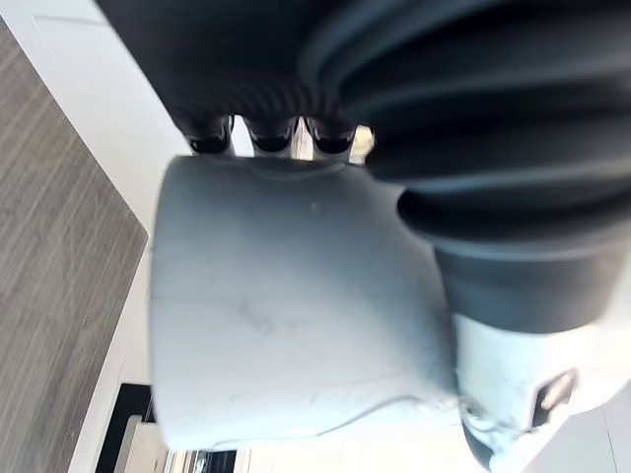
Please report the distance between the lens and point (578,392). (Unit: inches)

The estimated depth of point (578,392) from the camera is 2.9 inches.

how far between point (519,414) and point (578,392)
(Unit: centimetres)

The direct distance between point (519,414) and point (578,392) works out to 1.6 centimetres.

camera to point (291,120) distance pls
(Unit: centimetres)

The z-distance from the camera to point (291,120) is 9.5 centimetres.

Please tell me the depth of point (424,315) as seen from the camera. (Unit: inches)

The range from the camera to point (424,315) is 3.3 inches.

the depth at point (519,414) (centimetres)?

Looking through the camera, point (519,414) is about 7.1 centimetres away.

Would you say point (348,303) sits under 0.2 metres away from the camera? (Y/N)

Y

